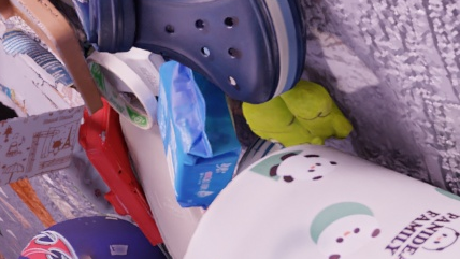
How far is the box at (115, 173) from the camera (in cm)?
105.2
